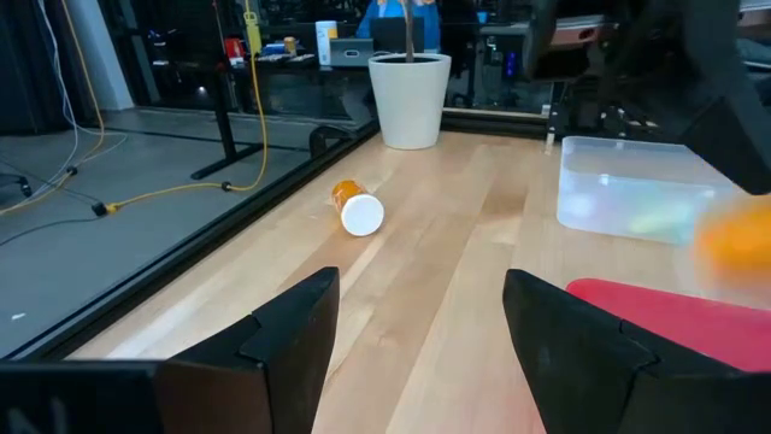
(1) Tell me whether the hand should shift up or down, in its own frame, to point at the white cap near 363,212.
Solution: Down.
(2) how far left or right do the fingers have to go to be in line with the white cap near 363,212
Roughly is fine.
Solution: Left by 4 cm.
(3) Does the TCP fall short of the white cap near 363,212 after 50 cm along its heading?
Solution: No.
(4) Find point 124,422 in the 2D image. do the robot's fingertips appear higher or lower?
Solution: Higher.
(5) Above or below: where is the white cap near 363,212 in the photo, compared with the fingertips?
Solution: Above.
